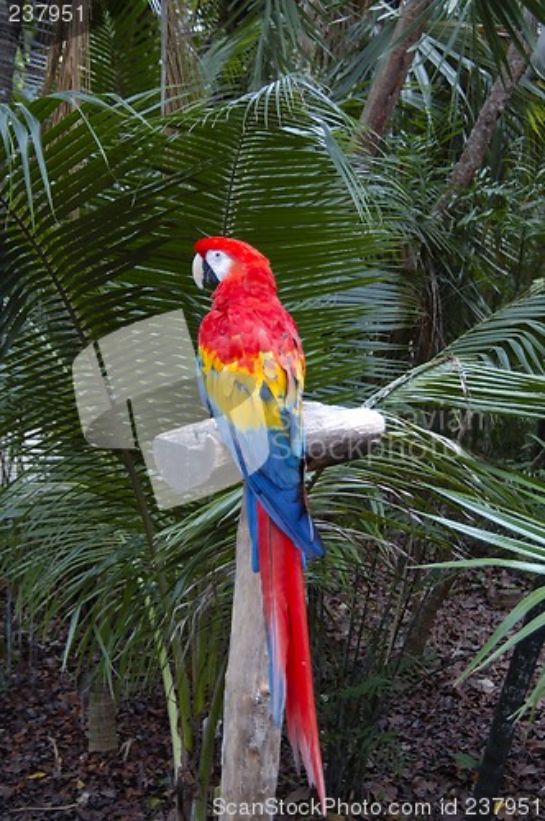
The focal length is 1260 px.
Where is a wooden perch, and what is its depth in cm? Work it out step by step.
Position in the image: (217, 468)
Opposite edges: (158, 467), (383, 426)
Span in the image = √((383 - 158)² + (467 - 426)²) = 229 px
Actual span ≈ 36.5 cm
Distance from the camera = focal length · actual span / span in the image = 1260 · 36.5 / 229 = 200.8 cm
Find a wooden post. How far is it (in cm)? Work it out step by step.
Position in the image: (247, 646)
Opposite edges: (237, 820), (306, 403)
Span in the image = √((306 - 237)² + (820 - 403)²) = 423 px
Actual span ≈ 65.2 cm
Distance from the camera = focal length · actual span / span in the image = 1260 · 65.2 / 423 = 194.2 cm
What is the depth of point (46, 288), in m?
2.268
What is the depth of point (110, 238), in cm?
217.6
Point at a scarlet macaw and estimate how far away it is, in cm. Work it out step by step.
Position in the image: (263, 463)
Opposite edges: (233, 242), (322, 803)
Span in the image = √((322 - 233)² + (803 - 242)²) = 568 px
Actual span ≈ 87.3 cm
Distance from the camera = focal length · actual span / span in the image = 1260 · 87.3 / 568 = 193.7 cm
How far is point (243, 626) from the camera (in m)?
1.917
